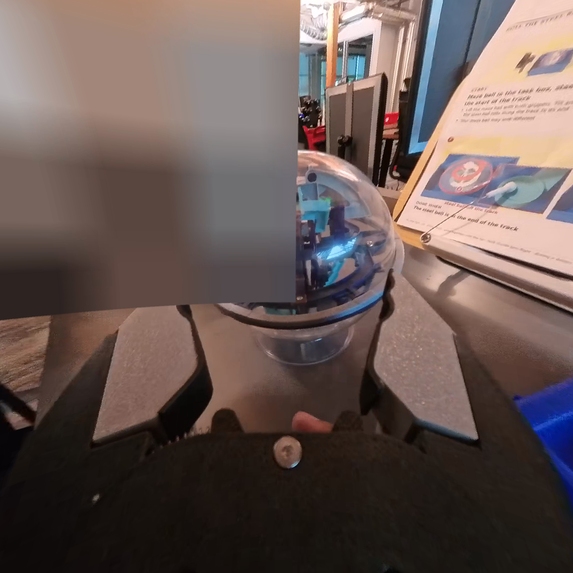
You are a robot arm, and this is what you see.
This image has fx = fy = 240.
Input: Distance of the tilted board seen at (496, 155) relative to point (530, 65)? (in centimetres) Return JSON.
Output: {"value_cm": 9.1}
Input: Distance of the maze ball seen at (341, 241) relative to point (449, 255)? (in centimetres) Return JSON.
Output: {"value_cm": 21.4}
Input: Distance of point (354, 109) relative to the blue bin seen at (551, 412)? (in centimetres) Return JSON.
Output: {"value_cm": 90.6}
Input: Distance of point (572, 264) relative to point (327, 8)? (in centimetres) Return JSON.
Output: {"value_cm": 744.2}
